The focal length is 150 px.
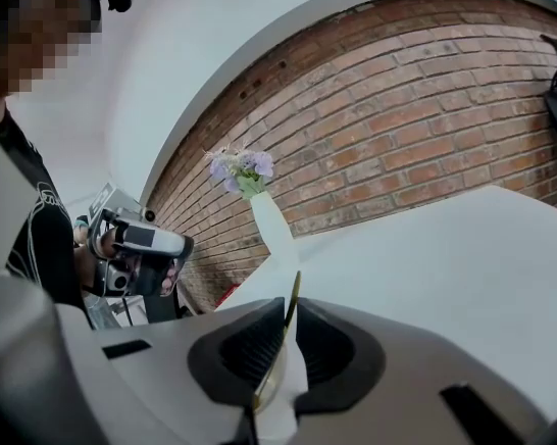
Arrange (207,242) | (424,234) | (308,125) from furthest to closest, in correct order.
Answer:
(207,242) > (308,125) > (424,234)

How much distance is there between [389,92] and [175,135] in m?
0.906

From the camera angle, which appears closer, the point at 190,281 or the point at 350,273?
the point at 350,273

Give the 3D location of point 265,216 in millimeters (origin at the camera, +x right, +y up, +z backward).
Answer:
(-32, 14, -386)

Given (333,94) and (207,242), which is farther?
(207,242)

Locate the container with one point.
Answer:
(274, 423)

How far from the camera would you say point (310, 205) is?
22.13 inches

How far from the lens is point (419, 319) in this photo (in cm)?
13.4

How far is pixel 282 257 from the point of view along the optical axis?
1.352ft

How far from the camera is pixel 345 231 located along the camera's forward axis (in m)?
0.492

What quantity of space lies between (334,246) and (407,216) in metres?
0.241

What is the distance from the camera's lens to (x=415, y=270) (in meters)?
0.206

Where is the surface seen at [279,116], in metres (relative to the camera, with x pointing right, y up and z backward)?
(-0.003, 0.382, -0.495)

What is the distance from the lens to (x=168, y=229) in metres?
1.281

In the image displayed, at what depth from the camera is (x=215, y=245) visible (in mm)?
961

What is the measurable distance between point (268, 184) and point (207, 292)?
4.183ft

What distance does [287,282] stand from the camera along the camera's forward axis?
364 mm

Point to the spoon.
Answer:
[291,306]

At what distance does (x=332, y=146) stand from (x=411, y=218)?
0.328 m
